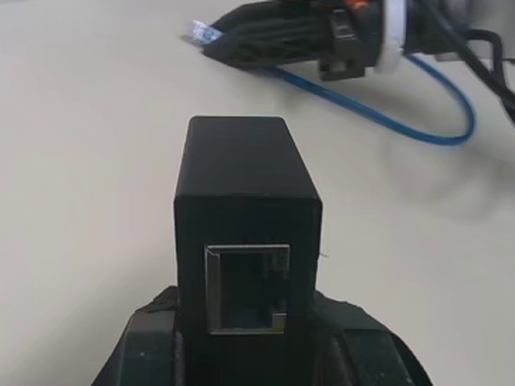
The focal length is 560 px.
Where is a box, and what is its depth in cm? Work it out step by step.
Location: (247, 203)
Edges: (178, 310), (309, 310)
Apparent size = 309 - 178 = 131 px
Actual size ~ 1.8 cm
Depth = focal length * actual size / apparent size = 560 * 1.8 / 131 = 7.7 cm
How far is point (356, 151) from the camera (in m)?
0.33
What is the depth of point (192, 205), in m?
0.07
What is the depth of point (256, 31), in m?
0.34
